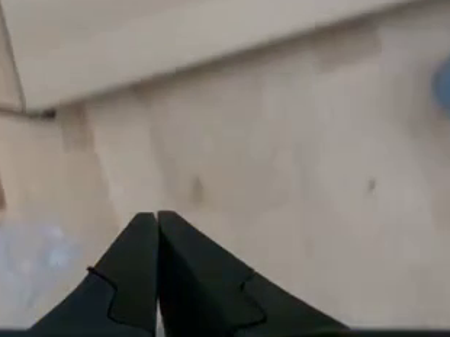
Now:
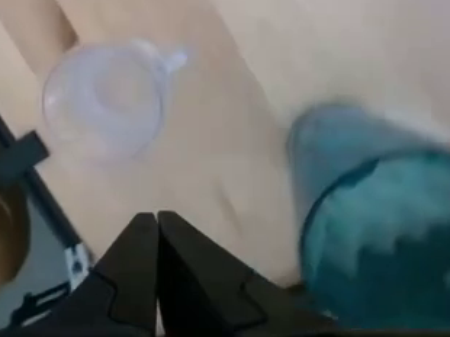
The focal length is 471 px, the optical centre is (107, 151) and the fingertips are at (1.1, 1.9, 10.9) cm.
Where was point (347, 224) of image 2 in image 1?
out of view
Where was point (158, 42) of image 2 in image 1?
[65, 231]
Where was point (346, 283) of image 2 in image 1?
out of view
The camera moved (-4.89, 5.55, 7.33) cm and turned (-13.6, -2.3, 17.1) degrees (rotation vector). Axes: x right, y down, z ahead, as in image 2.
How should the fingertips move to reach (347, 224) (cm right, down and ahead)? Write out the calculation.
In image 1: out of view, so can't triangulate
Depth ≈ 19.7 cm
Right of the camera = (x - centre x) * depth / focal length = (347 - 107) * 19.7 / 471 = 10.0 cm
Down from the camera = (y - centre y) * depth / focal length = (224 - 151) * 19.7 / 471 = 3.1 cm
From the fingertips = (right, down, depth) - fingertips = (10.0, 3.1, 19.7) - (1.1, 1.9, 10.9) = (8.9, 1.2, 8.8) cm
Between the fingers? no
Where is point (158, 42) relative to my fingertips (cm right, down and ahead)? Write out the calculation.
In image 1: (65, 231)
Lens distortion: small
With the camera's turn undone = (65, 231) rotated by (13.6, 2.3, -17.1) degrees = (93, 126)
Disparity in y = 126 - 42 = 84 px
Pixels from centre = 126 - 151 = -25 px
Depth = (focal length * move down - pixels from centre * move ahead) / disparity = (471 * 5.55 - (-25) * 7.33) / 84 = (2614.05 - (-183.25)) / 84 = 2797.3 / 84 = 33.3 cm
Right of the camera = (x - centre x) * depth / focal length = (158 - 107) * 33.3 / 471 = 3.6 cm
Down from the camera = (y - centre y) * depth / focal length = (42 - 151) * 33.3 / 471 = -7.7 cm
From the fingertips = (right, down, depth) - fingertips = (3.6, -7.7, 33.3) - (1.1, 1.9, 10.9) = (2.5, -9.6, 22.4) cm
Between the fingers? no
